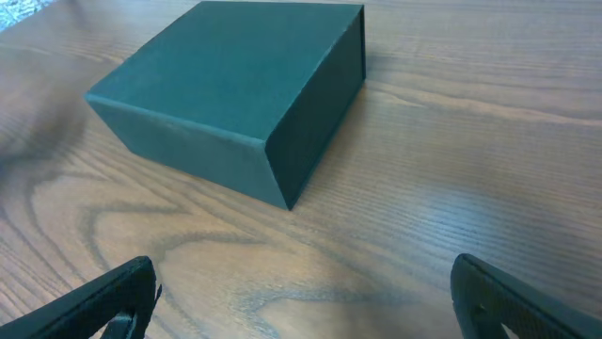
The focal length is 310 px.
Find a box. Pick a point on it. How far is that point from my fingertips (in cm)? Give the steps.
Where the fingertips would meet: at (297, 280), depth ≈ 9.5 cm
Box: at (224, 102), depth ≈ 22.5 cm
Ahead = object depth - fingertip depth = 22.5 - 9.5 = 13.0 cm
Right of the fingertips ≈ -5.4 cm
Down from the fingertips ≈ -8.3 cm
Total distance = √(ahead² + right² + down²) = √(13.0² + (-5.4)² + (-8.3)²) = 16.3 cm
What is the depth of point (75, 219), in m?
0.292
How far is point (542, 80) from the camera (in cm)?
28.8
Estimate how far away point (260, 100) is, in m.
0.217
